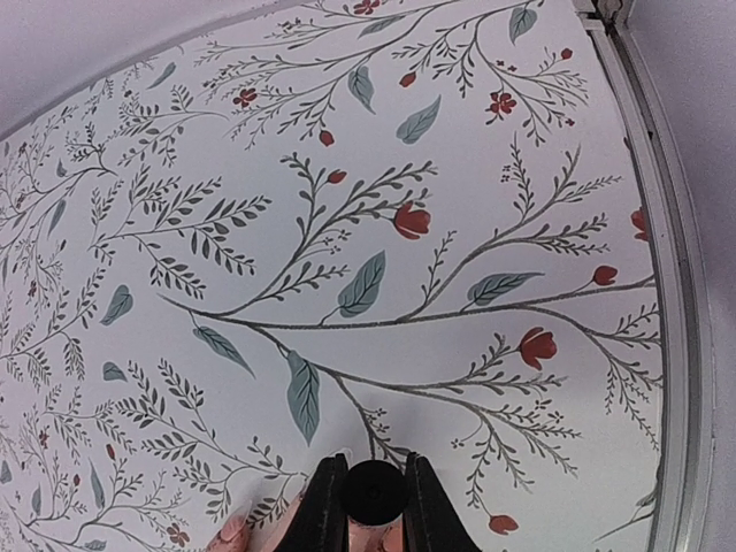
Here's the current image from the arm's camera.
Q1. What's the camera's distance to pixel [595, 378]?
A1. 135 mm

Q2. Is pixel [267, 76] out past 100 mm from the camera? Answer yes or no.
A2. yes

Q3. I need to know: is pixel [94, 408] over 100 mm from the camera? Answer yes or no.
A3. yes

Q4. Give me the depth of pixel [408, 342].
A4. 156 mm

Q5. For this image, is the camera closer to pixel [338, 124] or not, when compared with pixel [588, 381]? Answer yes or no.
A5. no

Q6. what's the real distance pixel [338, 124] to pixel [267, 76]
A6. 65 mm

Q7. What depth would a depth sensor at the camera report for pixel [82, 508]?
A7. 177 mm

